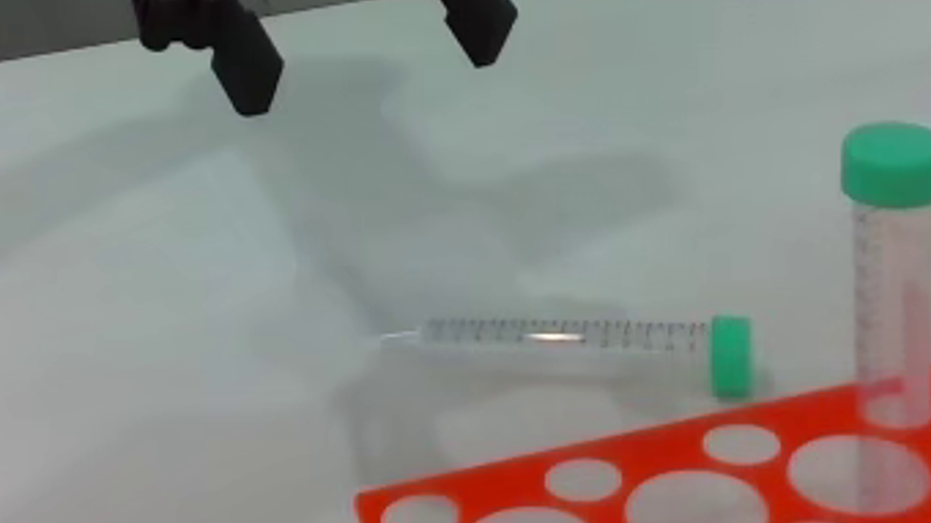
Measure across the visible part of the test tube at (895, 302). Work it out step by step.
True size ≈ 6.8 cm
Opposite edges: (895, 124), (895, 428)
Apparent size = 428 - 124 = 304 px
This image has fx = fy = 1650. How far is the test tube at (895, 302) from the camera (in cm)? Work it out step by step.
Depth = focal length · true size / apparent size = 1650 · 6.8 / 304 = 36.9 cm
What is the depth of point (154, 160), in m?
0.685
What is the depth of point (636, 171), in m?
0.640
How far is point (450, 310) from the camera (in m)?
0.557
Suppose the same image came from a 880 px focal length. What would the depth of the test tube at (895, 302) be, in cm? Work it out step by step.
Depth = focal length · true size / apparent size = 880 · 6.8 / 304 = 19.7 cm
